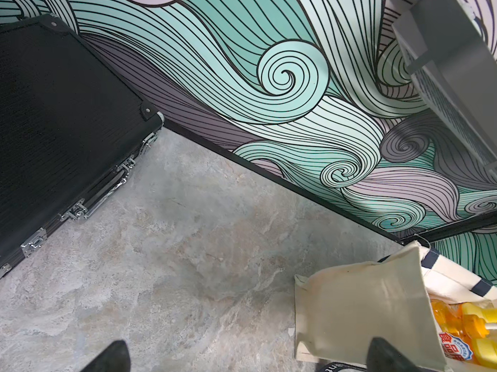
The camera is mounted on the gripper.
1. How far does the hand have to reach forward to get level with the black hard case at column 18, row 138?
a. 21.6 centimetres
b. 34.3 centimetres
a
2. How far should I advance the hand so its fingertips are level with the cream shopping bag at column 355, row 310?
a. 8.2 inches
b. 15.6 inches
a
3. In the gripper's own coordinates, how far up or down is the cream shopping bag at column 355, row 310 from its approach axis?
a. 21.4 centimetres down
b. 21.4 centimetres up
a
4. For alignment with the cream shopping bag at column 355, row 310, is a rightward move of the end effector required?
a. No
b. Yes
b
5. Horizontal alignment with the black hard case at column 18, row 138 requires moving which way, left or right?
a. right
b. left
b
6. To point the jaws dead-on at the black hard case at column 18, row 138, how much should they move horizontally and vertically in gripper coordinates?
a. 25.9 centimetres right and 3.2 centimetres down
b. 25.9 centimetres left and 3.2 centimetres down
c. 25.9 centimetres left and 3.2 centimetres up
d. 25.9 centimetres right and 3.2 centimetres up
c
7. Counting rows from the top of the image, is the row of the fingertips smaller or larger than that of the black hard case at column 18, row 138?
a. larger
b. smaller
a
